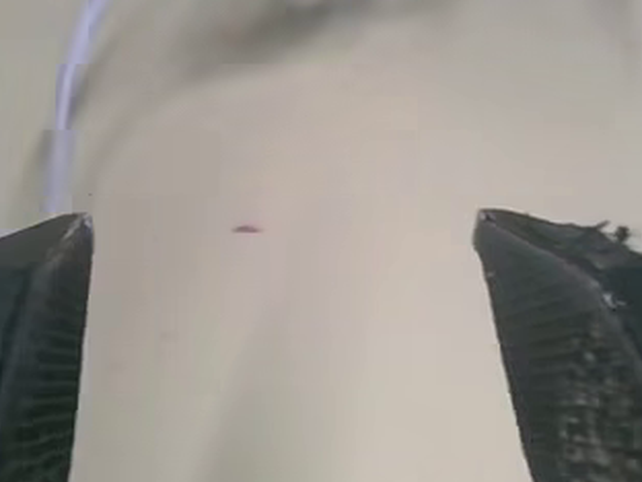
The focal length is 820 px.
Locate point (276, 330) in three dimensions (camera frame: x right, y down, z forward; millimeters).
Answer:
(-12, 23, 211)

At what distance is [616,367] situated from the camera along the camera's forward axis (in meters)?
0.074

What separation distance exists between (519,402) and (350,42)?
205mm

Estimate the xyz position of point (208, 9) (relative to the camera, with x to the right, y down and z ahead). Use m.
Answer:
(-0.038, -0.079, 0.270)

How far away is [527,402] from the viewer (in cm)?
9.2

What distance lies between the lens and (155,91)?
0.244 meters

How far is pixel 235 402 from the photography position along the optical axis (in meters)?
0.198

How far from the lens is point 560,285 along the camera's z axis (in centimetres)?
8.3

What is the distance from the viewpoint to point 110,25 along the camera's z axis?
25.3cm

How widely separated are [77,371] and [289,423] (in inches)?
4.68

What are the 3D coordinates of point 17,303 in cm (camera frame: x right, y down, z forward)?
(-2.7, 0.6, 7.1)

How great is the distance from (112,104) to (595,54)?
0.184m

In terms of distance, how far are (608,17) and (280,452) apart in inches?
8.94

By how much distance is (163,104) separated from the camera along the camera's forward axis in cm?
24.1

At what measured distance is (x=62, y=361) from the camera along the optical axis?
7.9cm

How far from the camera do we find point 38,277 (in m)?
0.075

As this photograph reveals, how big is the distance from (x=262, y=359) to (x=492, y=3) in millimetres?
180
